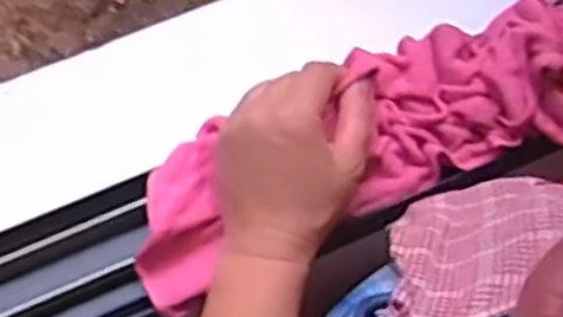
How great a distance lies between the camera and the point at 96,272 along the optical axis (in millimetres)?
537

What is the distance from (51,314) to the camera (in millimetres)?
532

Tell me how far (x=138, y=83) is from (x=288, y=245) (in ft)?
0.755

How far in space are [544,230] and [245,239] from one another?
0.183 meters

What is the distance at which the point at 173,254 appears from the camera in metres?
0.535

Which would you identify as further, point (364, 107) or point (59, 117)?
point (59, 117)

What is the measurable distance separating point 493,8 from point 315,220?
1.238 feet

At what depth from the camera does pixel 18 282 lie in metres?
0.536

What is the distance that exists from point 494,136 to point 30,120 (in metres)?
0.340

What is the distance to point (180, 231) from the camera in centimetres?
52.5

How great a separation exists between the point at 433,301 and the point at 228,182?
19.0 centimetres

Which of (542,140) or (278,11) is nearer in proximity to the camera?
(542,140)

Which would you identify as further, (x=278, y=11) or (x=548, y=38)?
(x=278, y=11)

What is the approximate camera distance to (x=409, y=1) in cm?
72.8

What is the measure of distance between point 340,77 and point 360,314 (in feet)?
0.679

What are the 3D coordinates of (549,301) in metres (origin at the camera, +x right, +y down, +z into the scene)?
(0.039, 0.021, 0.126)

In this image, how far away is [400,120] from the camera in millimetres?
564

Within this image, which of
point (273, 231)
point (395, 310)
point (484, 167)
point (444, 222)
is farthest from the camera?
point (484, 167)

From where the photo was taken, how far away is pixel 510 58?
0.557 meters

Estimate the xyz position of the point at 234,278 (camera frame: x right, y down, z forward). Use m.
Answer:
(-0.026, 0.068, 0.492)

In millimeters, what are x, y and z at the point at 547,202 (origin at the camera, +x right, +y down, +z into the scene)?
(123, 21, 401)

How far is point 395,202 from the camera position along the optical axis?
21.67 inches

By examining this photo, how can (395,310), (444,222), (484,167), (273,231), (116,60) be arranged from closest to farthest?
(395,310), (444,222), (273,231), (484,167), (116,60)
